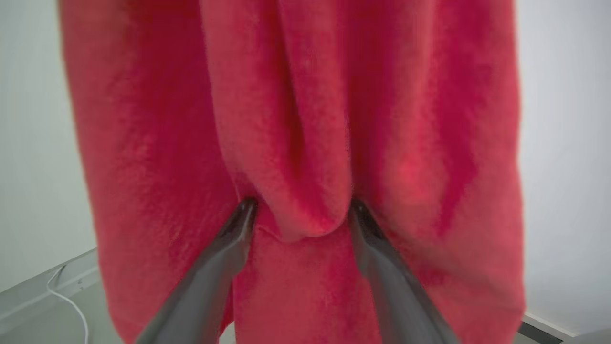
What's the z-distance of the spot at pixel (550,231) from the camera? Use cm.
The spot at pixel (550,231) sits about 48.2 centimeters away.

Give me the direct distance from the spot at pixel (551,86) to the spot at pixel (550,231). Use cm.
roughly 30.2 centimeters

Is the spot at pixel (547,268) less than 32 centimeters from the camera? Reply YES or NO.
NO.

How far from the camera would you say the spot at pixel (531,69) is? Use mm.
The camera is 409 millimeters from the spot at pixel (531,69).

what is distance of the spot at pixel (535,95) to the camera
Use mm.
Its depth is about 421 millimeters.

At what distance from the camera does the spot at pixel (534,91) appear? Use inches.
The camera is 16.5 inches from the spot at pixel (534,91).

